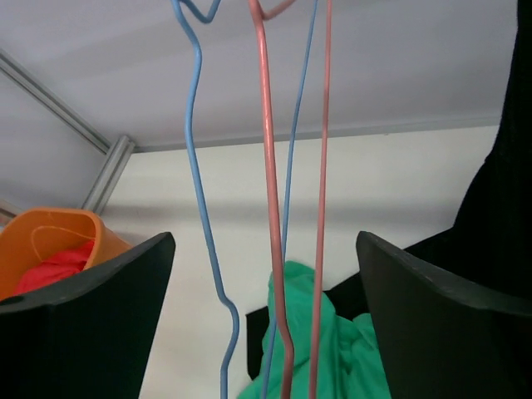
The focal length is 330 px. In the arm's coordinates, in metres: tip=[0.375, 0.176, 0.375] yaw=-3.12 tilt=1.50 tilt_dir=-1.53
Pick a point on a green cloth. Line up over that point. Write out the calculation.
Green cloth: pixel (350, 367)
Spot straight below the gripper: (362, 356)
Error right in the picture ≈ -0.016 m
Error up in the picture ≈ -0.010 m
Picture right, in the arm's axes = (cos(yaw), sin(yaw)) = (cos(-3.12), sin(-3.12)) = (-1.000, -0.022)
Picture up, in the arm's axes = (-sin(yaw), cos(yaw)) = (0.022, -1.000)
Move = error right × picture right + error up × picture up = -0.016 × (-1.000, -0.022) + (-0.010) × (0.022, -1.000) = (0.016, 0.010) m
New position = tip + move = (0.375, 0.176) + (0.016, 0.010) = (0.391, 0.186) m
Length of the move = √(0.016² + 0.010²) = 0.019 m
Lined up before the move (within 0.02 m)? 0.019 < 0.02, so yes
